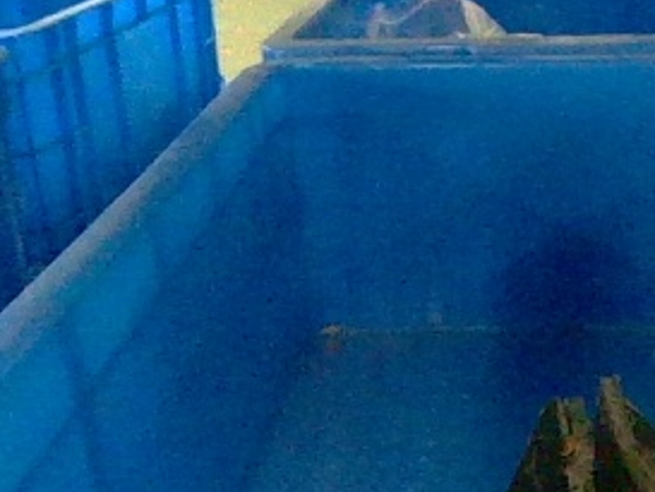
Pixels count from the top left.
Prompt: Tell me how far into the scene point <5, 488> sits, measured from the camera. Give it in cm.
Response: 23.7 centimetres

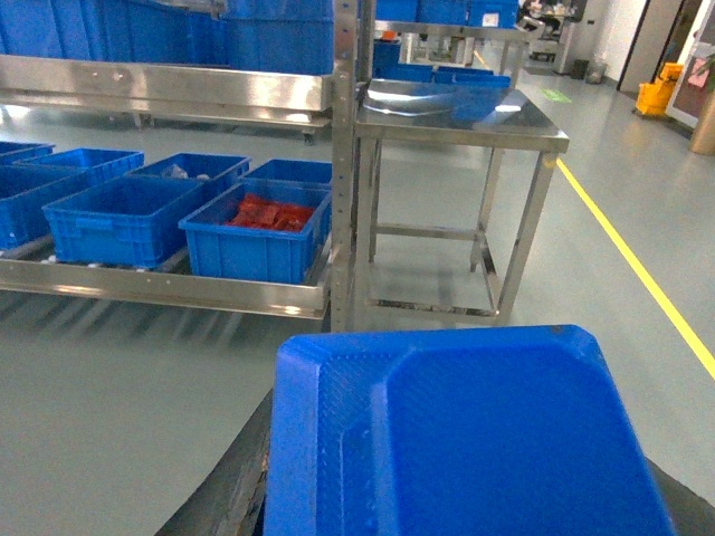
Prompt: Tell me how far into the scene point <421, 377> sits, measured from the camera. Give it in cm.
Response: 6.1 centimetres

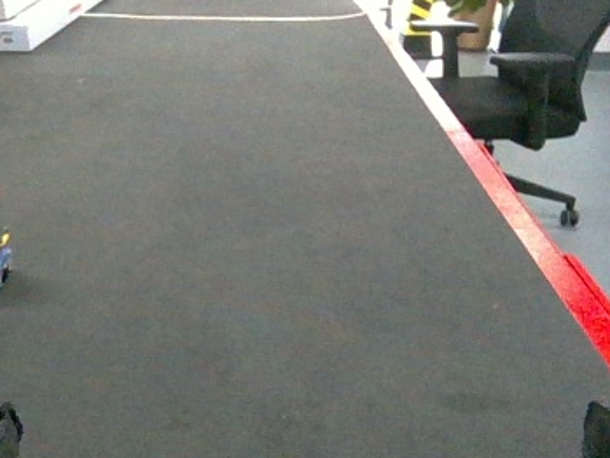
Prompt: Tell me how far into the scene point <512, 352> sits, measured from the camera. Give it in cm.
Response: 49.0 centimetres

